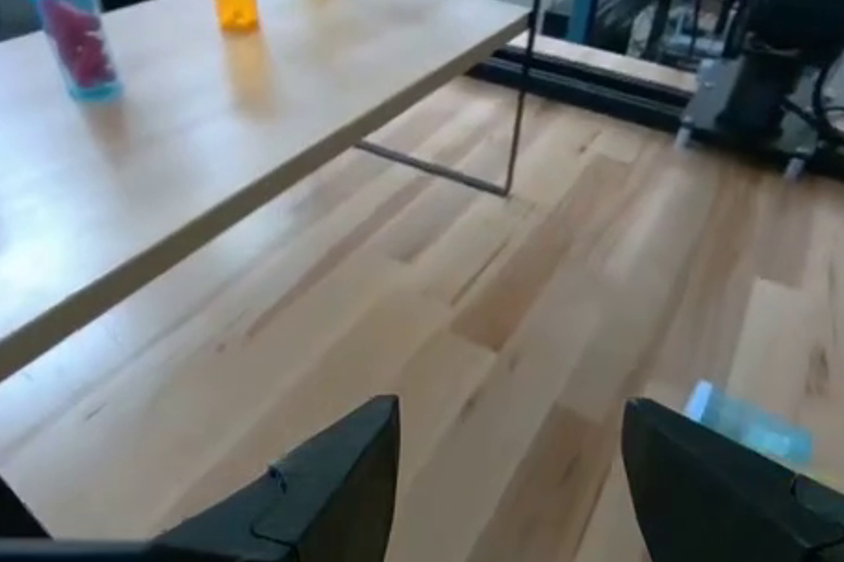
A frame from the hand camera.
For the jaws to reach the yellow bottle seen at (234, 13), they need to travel 141 millimeters to the left, 104 millimeters up and 274 millimeters forward.
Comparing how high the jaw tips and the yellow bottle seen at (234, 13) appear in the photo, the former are lower.
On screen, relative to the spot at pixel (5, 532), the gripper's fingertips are higher.
